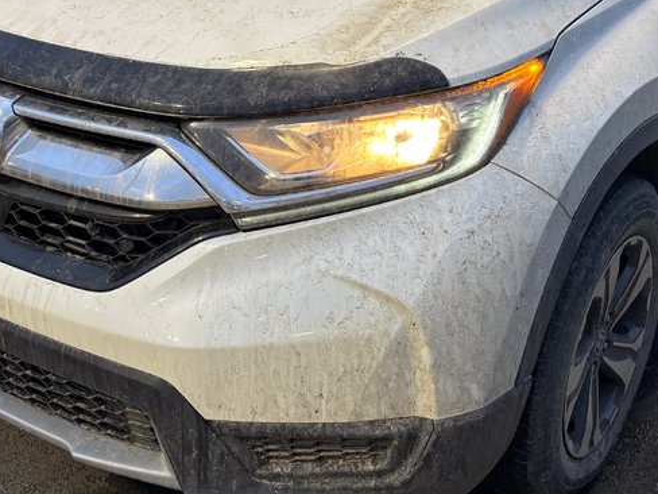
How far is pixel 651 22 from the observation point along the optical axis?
2.68 metres

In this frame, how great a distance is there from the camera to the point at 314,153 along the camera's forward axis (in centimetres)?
212

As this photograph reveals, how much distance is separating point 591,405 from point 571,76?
861mm

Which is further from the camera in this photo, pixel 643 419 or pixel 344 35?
pixel 643 419

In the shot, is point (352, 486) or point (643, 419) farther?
point (643, 419)

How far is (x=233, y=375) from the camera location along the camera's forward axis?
213cm

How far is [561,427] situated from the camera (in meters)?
2.56

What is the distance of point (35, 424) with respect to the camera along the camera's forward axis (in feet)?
7.90

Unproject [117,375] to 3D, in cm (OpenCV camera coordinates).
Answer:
(-41, 25, 220)

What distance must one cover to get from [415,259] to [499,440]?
0.47 m

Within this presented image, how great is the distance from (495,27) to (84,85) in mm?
839

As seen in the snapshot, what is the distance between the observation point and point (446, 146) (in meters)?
2.16

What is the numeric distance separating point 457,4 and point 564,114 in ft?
1.05

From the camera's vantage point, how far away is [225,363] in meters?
2.12

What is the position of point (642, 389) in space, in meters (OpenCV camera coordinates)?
(0.95, 0.43, 3.43)

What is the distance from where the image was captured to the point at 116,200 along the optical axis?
2.15 meters

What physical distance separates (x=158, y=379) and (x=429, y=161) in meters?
0.66

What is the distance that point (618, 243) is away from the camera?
2.58 m

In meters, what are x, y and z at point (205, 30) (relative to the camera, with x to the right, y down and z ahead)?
(-0.25, -0.44, 2.29)

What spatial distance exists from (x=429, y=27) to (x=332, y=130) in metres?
0.31

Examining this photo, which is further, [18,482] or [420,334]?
[18,482]
